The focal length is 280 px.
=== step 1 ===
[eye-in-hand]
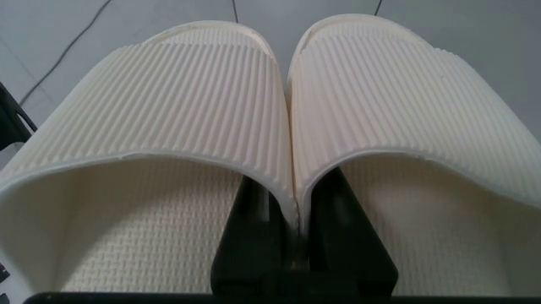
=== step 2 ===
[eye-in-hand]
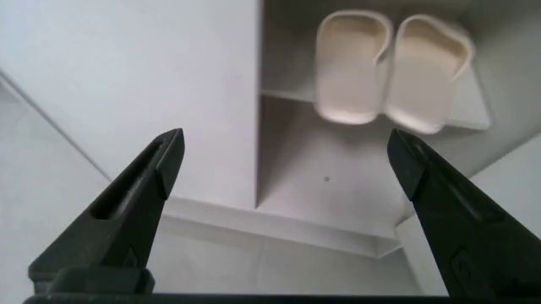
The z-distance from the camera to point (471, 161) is 33.5 cm.
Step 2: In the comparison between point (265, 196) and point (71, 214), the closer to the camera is point (265, 196).
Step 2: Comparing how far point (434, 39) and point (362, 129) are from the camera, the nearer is point (434, 39).
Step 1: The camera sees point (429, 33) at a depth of 36.5 cm.
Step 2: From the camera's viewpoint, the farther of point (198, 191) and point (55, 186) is point (55, 186).
